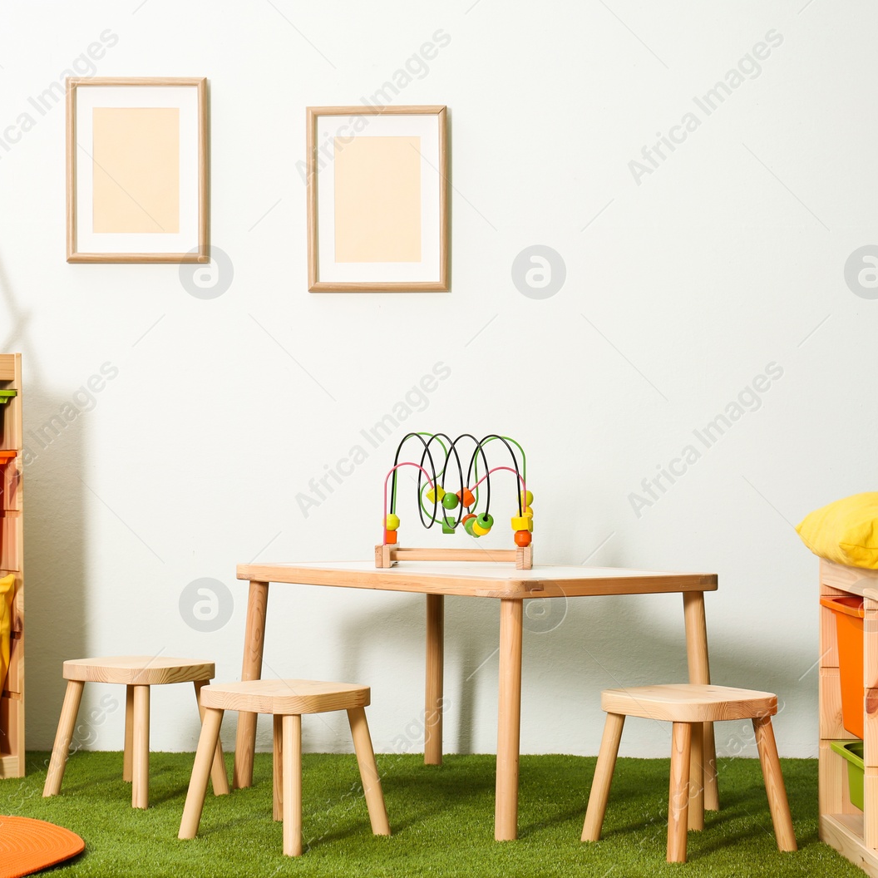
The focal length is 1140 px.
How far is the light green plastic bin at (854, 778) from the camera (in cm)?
243.0
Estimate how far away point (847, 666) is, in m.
2.414
